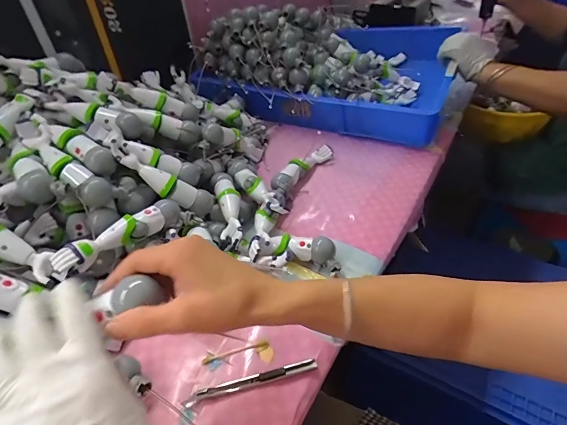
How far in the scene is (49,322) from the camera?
25.3 centimetres

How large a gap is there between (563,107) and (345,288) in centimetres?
66.2

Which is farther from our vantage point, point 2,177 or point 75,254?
point 2,177

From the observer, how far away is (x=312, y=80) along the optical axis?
780 millimetres

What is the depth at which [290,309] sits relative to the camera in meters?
0.281

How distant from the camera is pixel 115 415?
22.9cm

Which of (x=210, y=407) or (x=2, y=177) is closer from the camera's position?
(x=210, y=407)

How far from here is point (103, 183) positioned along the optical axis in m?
0.446

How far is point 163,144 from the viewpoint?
0.565 m

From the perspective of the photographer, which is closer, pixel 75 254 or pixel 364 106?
pixel 75 254

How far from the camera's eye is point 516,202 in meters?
0.911

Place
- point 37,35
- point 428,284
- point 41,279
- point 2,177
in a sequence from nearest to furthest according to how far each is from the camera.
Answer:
1. point 428,284
2. point 41,279
3. point 2,177
4. point 37,35

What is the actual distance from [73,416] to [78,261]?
20.2 centimetres

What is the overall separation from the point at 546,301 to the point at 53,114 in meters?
0.614

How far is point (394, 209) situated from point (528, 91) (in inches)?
14.26

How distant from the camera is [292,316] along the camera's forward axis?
0.933ft

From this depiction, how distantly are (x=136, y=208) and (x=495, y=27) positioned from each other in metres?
1.353

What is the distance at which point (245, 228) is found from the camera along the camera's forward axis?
1.859ft

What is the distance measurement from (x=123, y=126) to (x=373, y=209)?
0.383 meters

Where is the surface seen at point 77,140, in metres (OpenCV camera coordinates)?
(-0.258, -0.091, 0.464)

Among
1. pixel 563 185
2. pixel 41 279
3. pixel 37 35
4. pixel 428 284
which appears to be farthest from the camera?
pixel 563 185

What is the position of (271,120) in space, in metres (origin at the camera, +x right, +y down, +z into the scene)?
(-0.027, -0.202, 0.812)

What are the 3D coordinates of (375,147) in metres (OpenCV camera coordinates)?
(0.176, -0.124, 0.708)
